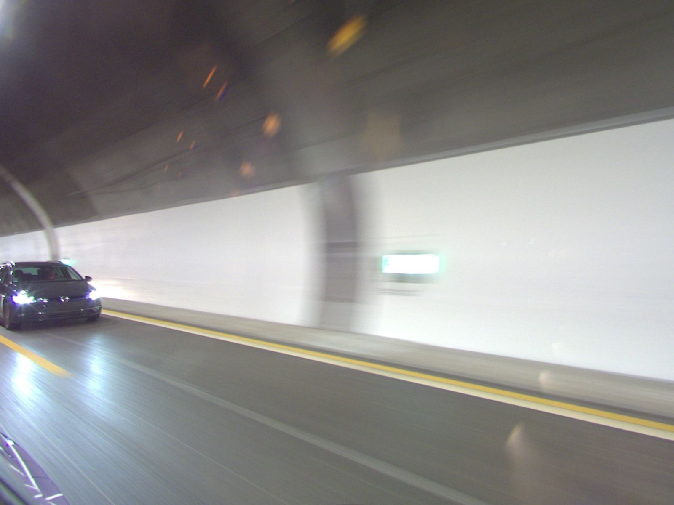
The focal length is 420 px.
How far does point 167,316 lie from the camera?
10555mm

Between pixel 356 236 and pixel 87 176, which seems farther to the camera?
pixel 87 176

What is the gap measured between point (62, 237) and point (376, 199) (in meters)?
19.3

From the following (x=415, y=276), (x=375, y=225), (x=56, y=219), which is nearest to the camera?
(x=415, y=276)

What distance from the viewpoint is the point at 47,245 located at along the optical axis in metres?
23.0

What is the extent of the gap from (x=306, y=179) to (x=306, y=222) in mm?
917

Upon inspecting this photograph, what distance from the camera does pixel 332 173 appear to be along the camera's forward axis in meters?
8.38

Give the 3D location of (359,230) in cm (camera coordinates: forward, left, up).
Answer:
(825, -46, 42)

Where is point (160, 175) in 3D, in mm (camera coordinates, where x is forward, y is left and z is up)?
(12659, 5200, 2219)

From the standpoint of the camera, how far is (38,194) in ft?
66.3

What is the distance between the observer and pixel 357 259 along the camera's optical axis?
835cm

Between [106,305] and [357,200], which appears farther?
[106,305]

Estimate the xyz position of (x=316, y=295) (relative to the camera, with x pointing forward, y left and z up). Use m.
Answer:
(8.98, 0.42, -0.89)

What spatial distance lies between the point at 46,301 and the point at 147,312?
7.82ft

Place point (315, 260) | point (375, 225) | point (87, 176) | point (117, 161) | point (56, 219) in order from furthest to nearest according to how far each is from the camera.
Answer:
point (56, 219)
point (87, 176)
point (117, 161)
point (315, 260)
point (375, 225)

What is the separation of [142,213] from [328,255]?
344 inches

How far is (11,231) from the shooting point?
88.4ft

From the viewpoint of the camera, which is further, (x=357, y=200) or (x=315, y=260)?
(x=315, y=260)

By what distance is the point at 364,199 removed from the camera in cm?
804

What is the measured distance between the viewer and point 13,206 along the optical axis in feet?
78.1

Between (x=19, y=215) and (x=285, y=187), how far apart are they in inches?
867

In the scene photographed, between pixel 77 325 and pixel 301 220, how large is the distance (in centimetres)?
531

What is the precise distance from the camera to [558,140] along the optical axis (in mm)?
5542
